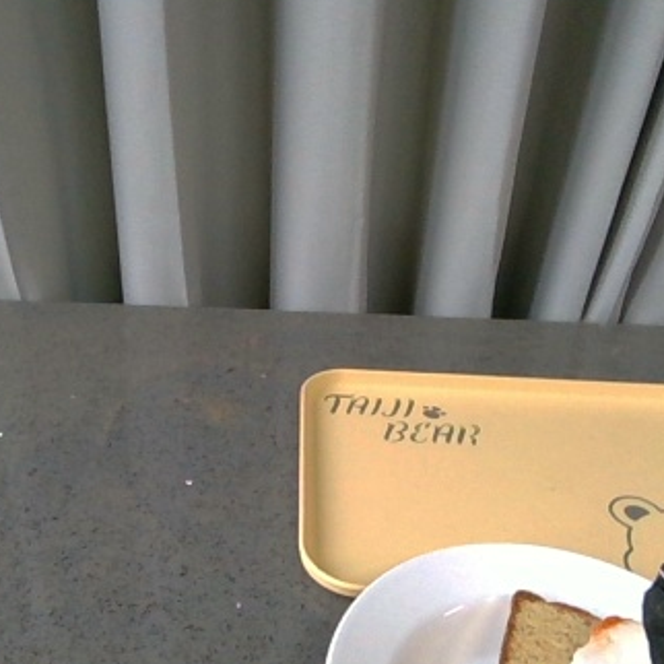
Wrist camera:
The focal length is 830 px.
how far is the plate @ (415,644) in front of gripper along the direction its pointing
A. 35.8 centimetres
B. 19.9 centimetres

B

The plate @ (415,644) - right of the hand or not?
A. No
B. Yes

B

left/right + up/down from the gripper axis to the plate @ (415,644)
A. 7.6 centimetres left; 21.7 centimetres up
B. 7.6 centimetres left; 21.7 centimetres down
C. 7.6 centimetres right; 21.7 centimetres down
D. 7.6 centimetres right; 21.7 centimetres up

C

